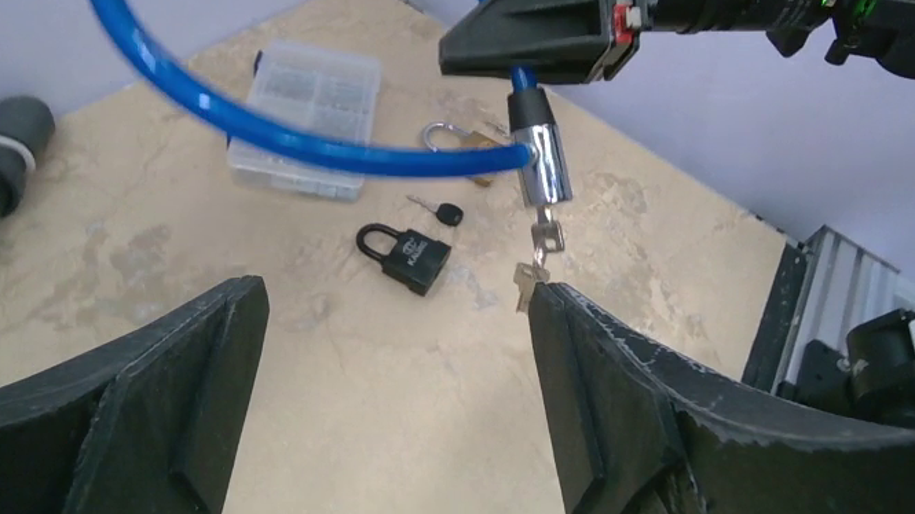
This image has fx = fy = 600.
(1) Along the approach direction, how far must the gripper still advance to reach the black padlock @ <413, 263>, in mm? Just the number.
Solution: 244
